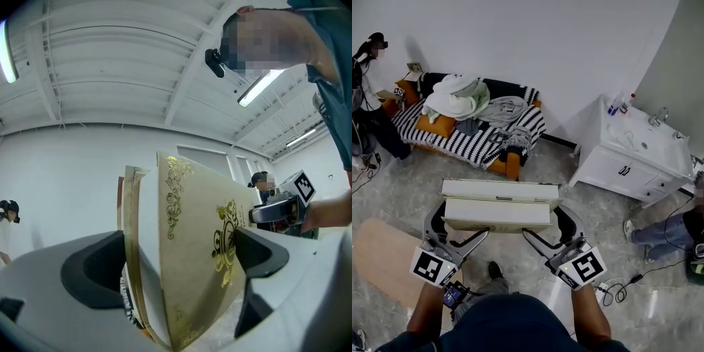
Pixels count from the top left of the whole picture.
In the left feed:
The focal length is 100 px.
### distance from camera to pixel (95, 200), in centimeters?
approx. 108.6 centimeters

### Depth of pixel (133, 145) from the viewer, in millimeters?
approx. 1545 millimeters

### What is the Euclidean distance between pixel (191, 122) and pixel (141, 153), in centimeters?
approx. 116.9 centimeters

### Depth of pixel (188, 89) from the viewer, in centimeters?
approx. 126.4 centimeters

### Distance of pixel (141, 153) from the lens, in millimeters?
approx. 1545 millimeters

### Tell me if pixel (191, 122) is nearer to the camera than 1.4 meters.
nope

